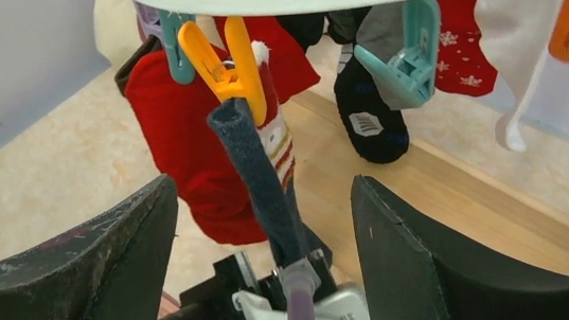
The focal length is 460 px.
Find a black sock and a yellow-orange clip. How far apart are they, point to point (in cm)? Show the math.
Black sock: pixel (372, 122), depth ≈ 61.5 cm
Yellow-orange clip: pixel (235, 82), depth ≈ 20.9 cm
Gap across the image ≈ 14.7 cm
Depth gap = 61.5 - 20.9 = 40.6 cm
Distance = √(gap across the image² + depth gap²) = √(14.7² + 40.6²) = 43.2 cm
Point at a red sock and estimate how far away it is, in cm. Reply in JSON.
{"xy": [466, 73], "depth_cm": 50.2}
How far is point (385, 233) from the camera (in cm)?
10.8
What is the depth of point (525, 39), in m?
0.400
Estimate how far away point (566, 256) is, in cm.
56.1
